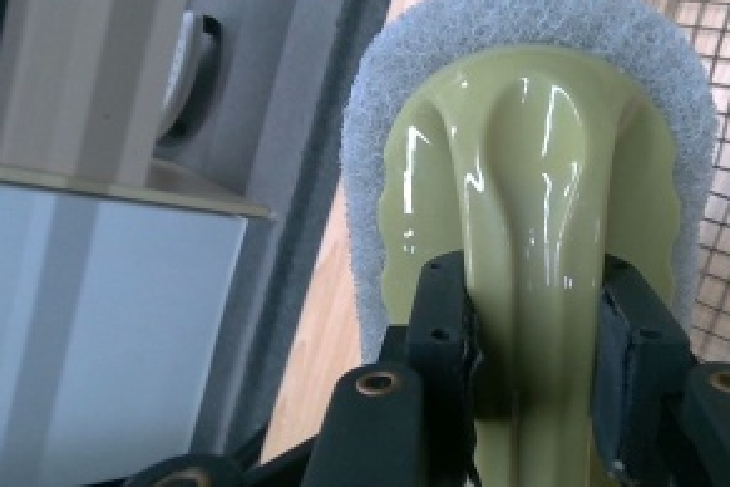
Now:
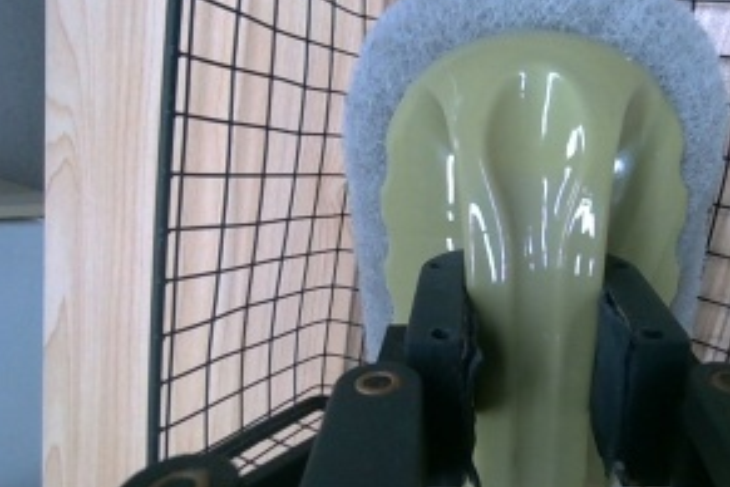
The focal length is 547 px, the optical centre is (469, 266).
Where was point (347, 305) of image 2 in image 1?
hidden
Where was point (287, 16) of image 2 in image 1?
hidden
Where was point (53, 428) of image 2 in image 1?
[305, 329]
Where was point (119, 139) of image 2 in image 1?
hidden
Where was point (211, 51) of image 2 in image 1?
hidden
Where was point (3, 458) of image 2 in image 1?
[168, 405]
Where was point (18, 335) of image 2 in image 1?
[202, 306]
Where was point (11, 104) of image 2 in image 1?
[235, 126]
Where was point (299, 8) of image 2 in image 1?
hidden
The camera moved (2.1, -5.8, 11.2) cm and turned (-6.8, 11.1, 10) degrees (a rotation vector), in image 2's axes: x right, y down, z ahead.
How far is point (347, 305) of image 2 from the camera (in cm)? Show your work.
Same point in image 1: hidden, so can't triangulate
Depth ≈ 20.3 cm
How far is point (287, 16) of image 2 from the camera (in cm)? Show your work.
Same point in image 1: hidden, so can't triangulate
Depth ≈ 19.8 cm
